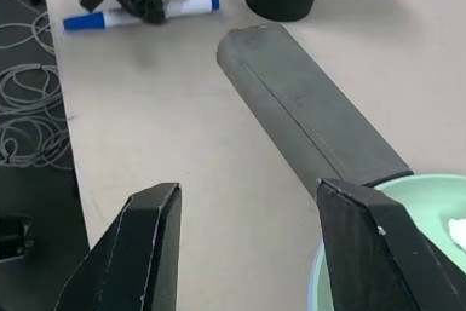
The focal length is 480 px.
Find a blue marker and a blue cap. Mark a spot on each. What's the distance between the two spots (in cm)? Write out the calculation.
Blue marker: pixel (203, 4), depth ≈ 35.5 cm
Blue cap: pixel (93, 21), depth ≈ 33.3 cm
Gap in the image plane ≈ 8.0 cm
Depth gap = 35.5 − 33.3 = 2.2 cm
Straight-line distance = √(gap in the image plane² + depth gap²) = √(8.0² + 2.2²) = 8.3 cm
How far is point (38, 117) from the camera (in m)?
1.132
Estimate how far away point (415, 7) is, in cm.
38.8
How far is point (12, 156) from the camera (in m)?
1.051
